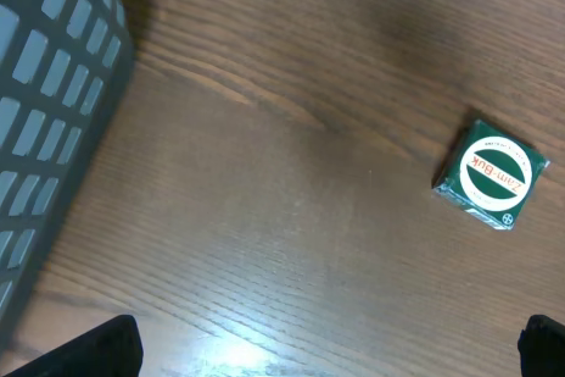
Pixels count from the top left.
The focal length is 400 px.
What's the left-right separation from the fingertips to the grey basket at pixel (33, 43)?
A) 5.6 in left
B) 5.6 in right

A)

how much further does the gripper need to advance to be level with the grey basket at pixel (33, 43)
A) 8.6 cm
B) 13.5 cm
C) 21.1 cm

B)

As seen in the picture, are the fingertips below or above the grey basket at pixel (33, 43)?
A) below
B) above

A)

